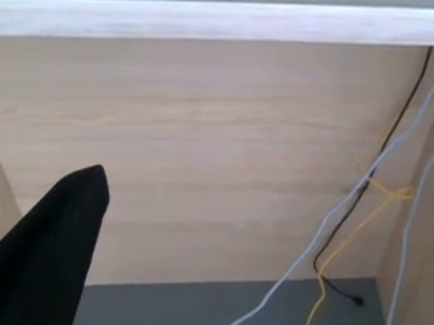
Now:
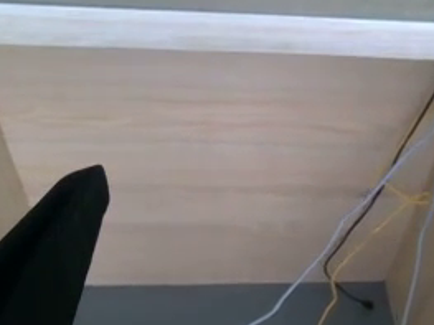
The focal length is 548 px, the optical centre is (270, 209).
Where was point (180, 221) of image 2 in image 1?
[168, 220]
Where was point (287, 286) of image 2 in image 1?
[273, 283]
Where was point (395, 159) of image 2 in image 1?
[379, 154]
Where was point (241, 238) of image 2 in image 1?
[230, 235]
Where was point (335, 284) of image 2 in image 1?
[324, 281]
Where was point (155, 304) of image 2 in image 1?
[146, 302]
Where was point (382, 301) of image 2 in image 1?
[372, 297]
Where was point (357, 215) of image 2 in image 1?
[344, 211]
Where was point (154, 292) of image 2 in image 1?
[144, 291]
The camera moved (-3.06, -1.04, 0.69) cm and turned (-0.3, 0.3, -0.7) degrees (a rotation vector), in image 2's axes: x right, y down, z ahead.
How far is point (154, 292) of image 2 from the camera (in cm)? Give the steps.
Same point in image 1: (144, 291)
Lens distortion: small
Corrected for the turn = (144, 291) rotated by (0.3, -0.3, 0.7) degrees = (140, 287)
Parallax in x = 140 - 154 = -14 px
Pixels from centre = 140 - 270 = -130 px
Depth = (focal length × move right - pixels from centre × move ahead) / parallax = (548 × (-3.06) - (-130) × 0.69) / (-14) = (-1676.88 - (-89.7)) / (-14) = -1587.18 / (-14) = 113.4 cm
